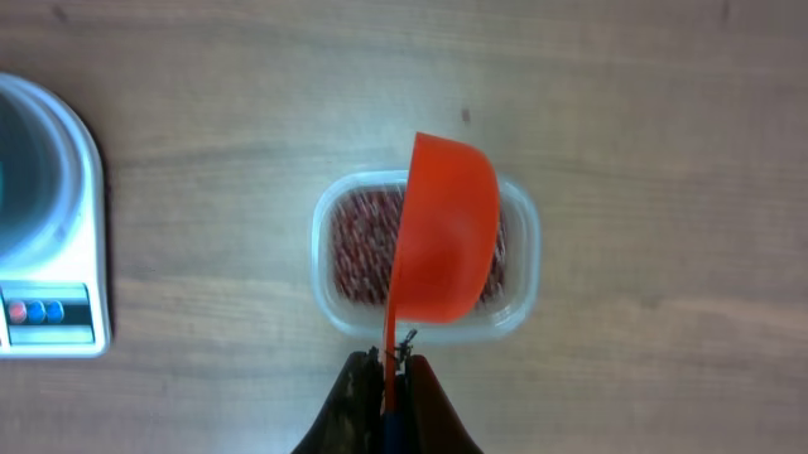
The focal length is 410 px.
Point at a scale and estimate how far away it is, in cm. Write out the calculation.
Pixel: (54, 315)
Edges: (55, 96), (55, 356)
Size in the image = 356 − 96 = 260 px
Actual size ≈ 21.0 cm
Distance from the camera = focal length × actual size ÷ size in the image = 410 × 21.0 ÷ 260 = 33.1 cm
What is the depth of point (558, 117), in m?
0.352
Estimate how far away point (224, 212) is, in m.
0.345
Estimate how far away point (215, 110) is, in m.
0.338
